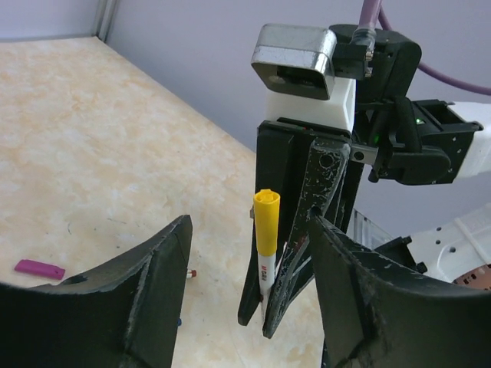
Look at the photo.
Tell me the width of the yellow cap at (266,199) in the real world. 1.1 cm, roughly.
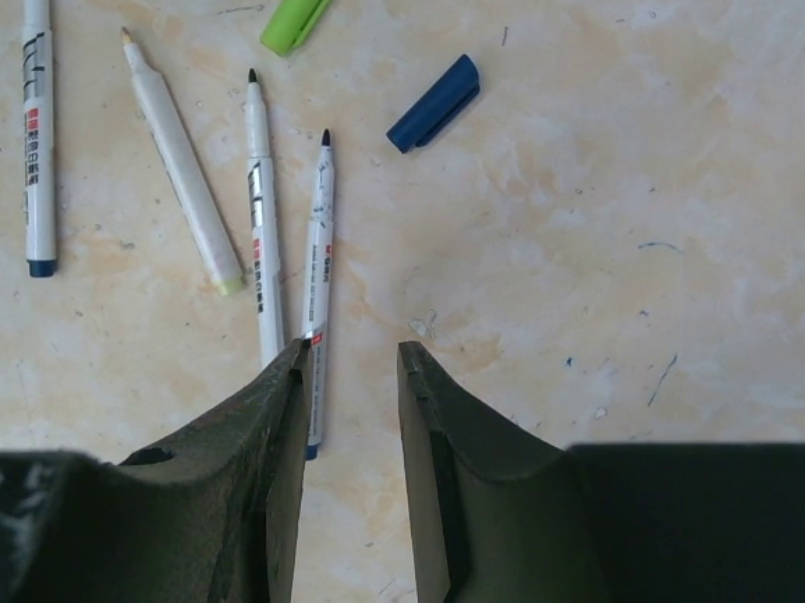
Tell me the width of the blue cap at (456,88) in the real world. 1.4 cm, roughly.
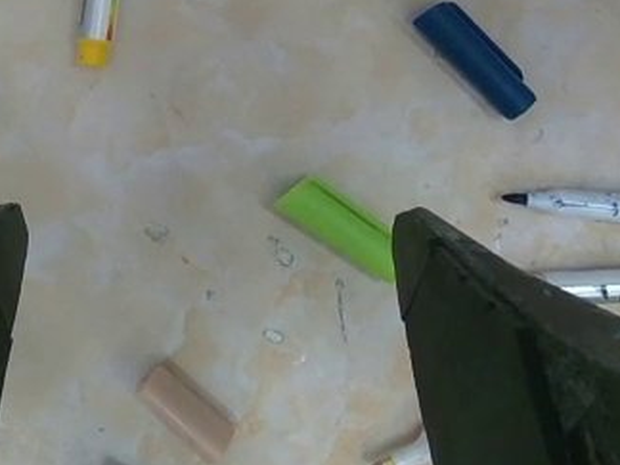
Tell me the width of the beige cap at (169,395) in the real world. 1.4 cm, roughly.
